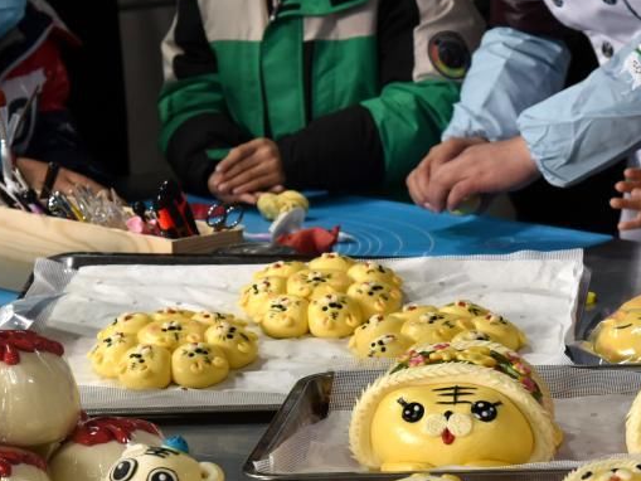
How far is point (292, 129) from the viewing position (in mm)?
3072

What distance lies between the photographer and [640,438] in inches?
51.9

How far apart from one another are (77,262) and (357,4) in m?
1.10

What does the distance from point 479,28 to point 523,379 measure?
5.89ft

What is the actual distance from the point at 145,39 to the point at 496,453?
3249mm

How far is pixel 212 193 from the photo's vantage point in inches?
112

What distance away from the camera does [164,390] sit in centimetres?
167

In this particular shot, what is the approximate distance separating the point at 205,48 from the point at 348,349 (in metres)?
1.43

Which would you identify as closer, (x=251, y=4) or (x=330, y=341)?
(x=330, y=341)

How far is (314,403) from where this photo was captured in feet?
4.84

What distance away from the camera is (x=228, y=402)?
5.32 feet

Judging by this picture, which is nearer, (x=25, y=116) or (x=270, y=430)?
(x=270, y=430)

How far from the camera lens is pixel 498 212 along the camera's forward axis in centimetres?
465

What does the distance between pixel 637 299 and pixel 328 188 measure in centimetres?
110

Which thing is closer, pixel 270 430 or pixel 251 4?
pixel 270 430

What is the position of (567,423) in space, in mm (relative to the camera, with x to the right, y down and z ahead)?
(226, 168, 1443)

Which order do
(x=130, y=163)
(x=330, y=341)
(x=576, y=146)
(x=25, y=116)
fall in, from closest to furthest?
1. (x=330, y=341)
2. (x=576, y=146)
3. (x=25, y=116)
4. (x=130, y=163)

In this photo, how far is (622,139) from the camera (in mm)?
2348

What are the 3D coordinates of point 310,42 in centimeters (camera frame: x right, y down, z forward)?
(-2, -38, 304)

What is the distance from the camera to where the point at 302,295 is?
1882 millimetres

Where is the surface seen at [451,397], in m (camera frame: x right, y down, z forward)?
(0.11, 0.13, 1.31)

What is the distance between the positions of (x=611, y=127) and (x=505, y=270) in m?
0.42

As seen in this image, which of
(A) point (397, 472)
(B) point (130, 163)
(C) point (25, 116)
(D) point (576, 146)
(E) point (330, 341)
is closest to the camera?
(A) point (397, 472)
